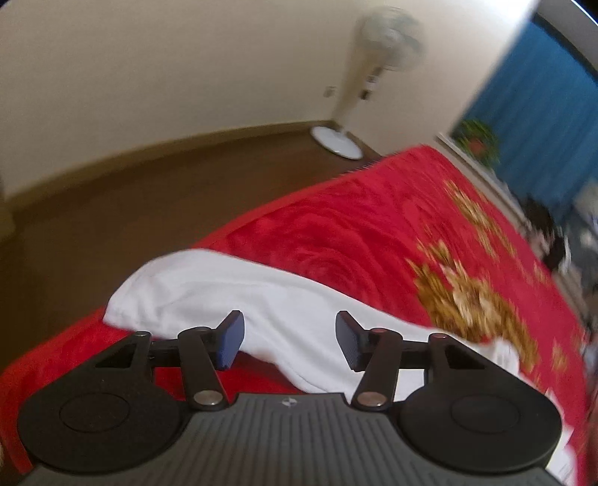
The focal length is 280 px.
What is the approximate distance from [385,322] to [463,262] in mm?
391

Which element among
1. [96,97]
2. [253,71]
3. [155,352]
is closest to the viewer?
[155,352]

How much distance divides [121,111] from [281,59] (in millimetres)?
834

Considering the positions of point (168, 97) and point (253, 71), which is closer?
point (168, 97)

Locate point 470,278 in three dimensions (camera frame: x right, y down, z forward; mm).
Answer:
(400, 64, 531)

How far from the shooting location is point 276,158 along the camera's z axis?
4.700 feet

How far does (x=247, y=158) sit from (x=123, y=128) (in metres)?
0.643

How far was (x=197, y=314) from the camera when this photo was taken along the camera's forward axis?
0.223 metres

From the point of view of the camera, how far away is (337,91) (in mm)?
1730

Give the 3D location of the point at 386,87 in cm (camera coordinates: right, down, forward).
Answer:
(66.1, -113.7, 163.2)

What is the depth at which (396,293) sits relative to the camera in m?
0.376

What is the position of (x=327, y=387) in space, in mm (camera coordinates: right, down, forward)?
(33, 127, 234)

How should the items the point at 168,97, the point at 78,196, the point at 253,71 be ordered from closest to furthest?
the point at 78,196, the point at 168,97, the point at 253,71

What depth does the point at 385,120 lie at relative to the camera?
1.765 m

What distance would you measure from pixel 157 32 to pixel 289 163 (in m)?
0.963

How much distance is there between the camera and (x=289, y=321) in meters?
0.260

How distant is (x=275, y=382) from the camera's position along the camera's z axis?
224 millimetres

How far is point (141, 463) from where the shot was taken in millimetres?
35

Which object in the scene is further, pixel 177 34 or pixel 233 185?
pixel 233 185

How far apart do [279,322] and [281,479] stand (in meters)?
0.219

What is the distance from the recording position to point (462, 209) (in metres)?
0.828

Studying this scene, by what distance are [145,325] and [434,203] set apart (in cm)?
75.6

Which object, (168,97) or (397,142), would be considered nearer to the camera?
(168,97)
